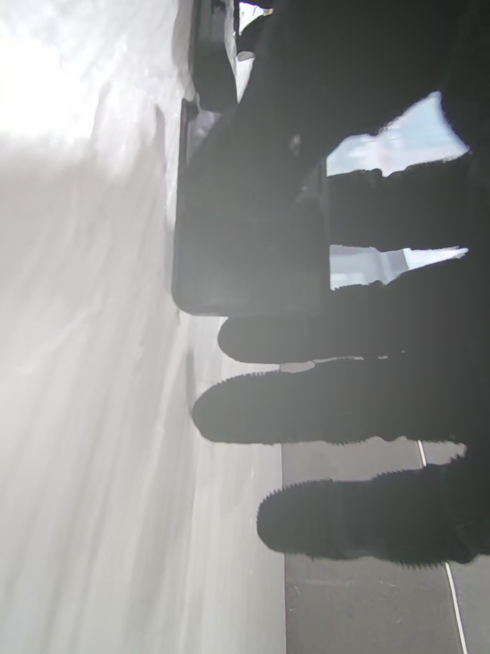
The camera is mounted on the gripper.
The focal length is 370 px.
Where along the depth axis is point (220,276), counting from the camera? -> Close to 9.2 centimeters.
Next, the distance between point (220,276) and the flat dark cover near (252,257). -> My estimate is 1.0 centimeters.
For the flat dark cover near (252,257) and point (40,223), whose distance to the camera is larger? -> The flat dark cover near (252,257) is further.
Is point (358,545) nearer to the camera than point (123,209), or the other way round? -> Going with point (123,209).
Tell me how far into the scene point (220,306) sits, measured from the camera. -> Its depth is about 9.2 centimeters.
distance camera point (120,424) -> 6.5 centimeters from the camera.
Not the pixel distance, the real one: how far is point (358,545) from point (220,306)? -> ~7.1 centimeters
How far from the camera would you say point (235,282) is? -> Somewhere near 9.2 centimeters.
